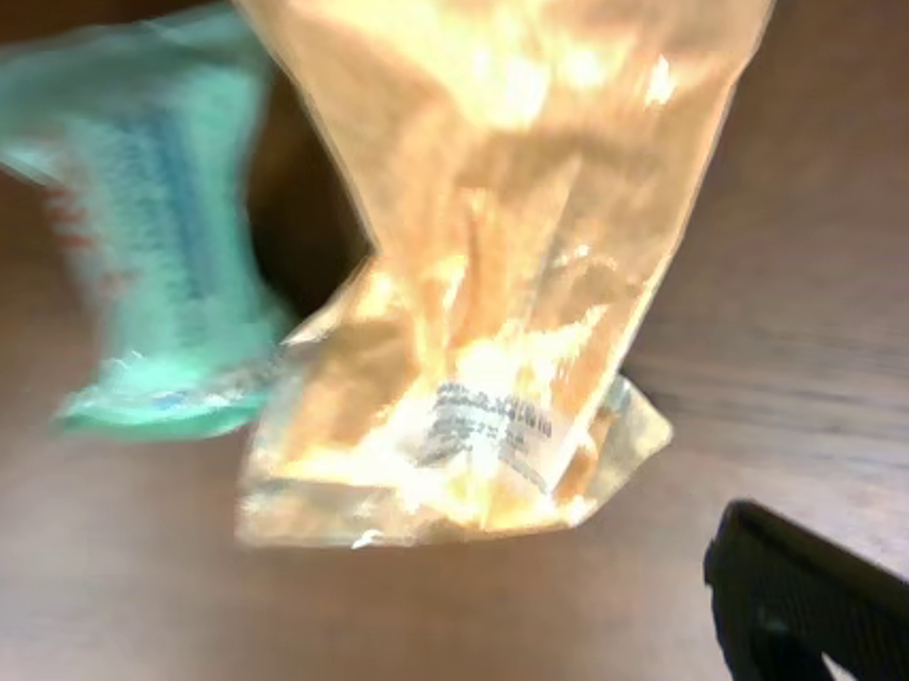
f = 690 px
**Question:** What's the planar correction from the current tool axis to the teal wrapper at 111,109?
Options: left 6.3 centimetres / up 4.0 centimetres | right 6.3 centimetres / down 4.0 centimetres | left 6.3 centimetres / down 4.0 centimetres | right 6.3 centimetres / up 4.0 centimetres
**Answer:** left 6.3 centimetres / up 4.0 centimetres

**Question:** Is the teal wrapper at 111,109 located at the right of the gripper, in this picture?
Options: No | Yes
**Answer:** No

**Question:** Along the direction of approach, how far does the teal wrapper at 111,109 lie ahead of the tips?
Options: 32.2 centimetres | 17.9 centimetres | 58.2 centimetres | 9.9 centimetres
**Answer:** 9.9 centimetres

